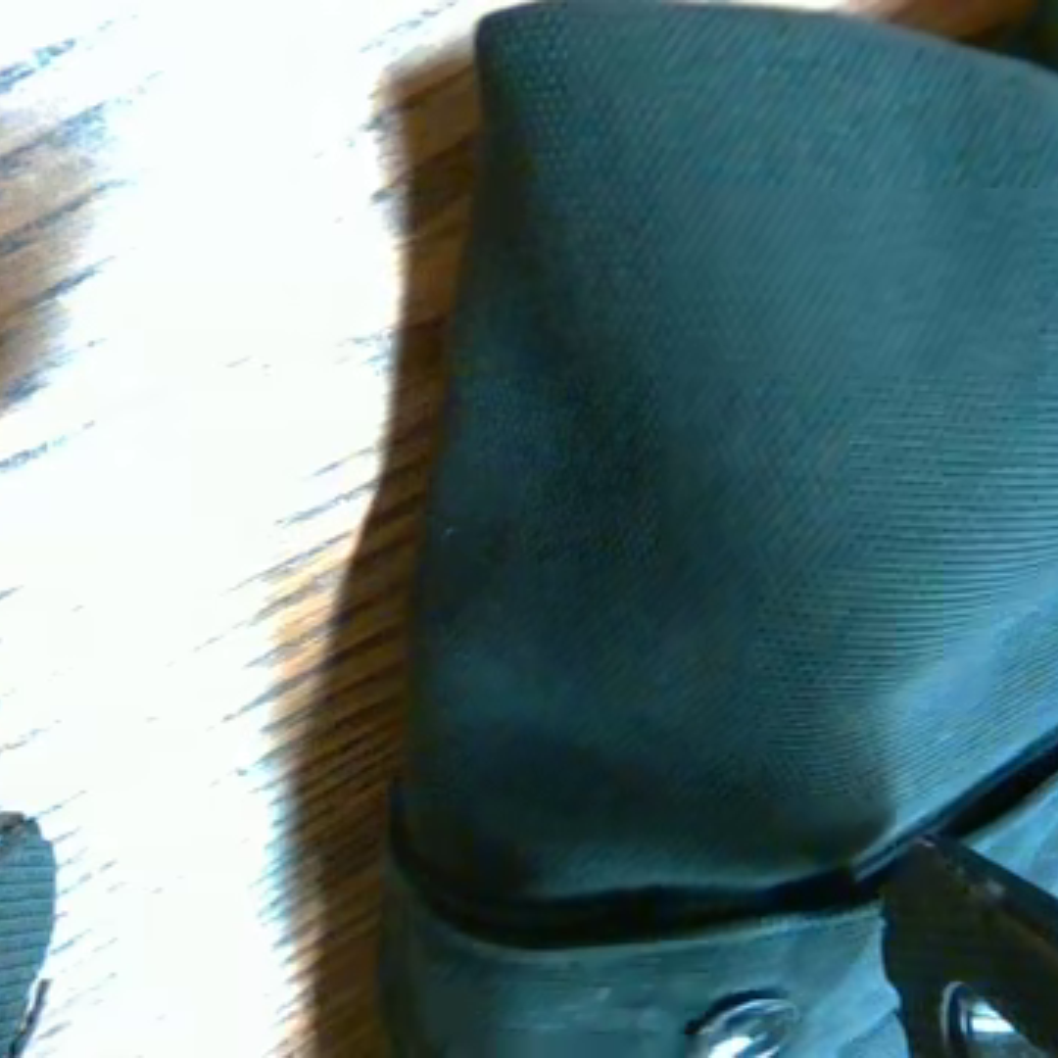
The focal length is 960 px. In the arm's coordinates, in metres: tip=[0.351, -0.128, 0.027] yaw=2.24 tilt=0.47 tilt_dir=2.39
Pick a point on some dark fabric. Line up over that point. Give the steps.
Dark fabric: pixel (933, 383)
Going straight down, the gripper lands at: (343, 688)
Gap right in the image ≈ 0.058 m
Gap up in the image ≈ 0.043 m
Image right, in the arm's axes = (cos(yaw), sin(yaw)) = (cos(2.24), sin(2.24)) = (-0.620, 0.784)
Image up, in the arm's axes = (-sin(yaw), cos(yaw)) = (-0.784, -0.620)
Move = gap right × image right + gap up × image up = 0.058 × (-0.620, 0.784) + 0.043 × (-0.784, -0.620) = (-0.070, 0.019) m
Goal = tip + move = (0.351, -0.128) + (-0.070, 0.019) = (0.281, -0.109) m
Distance to move = √((-0.070)² + 0.019²) = 0.073 m
Already lined up (within 0.02 m)? 0.073 ≥ 0.02, so no
